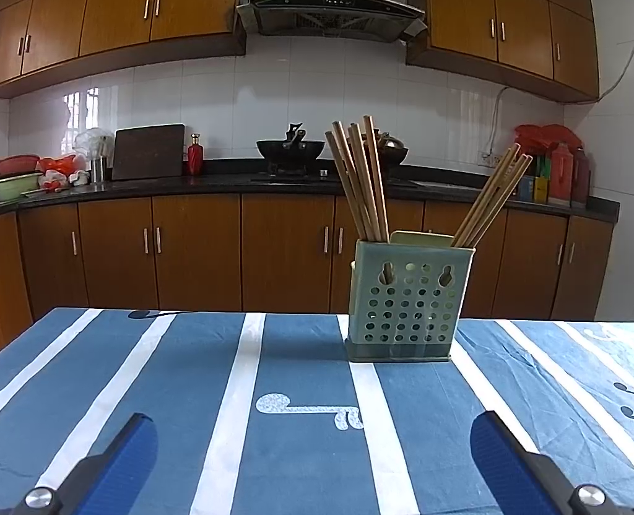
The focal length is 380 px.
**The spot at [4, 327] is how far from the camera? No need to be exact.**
1.3m

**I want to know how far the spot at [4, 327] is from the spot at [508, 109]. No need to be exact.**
2.9m

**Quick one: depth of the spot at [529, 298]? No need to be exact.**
1.7m

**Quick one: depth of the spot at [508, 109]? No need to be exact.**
2.0m

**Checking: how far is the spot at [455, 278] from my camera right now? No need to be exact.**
0.4m

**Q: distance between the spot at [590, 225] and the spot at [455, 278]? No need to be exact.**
1.7m

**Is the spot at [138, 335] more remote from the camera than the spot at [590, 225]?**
nope

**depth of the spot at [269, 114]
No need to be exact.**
2.0m

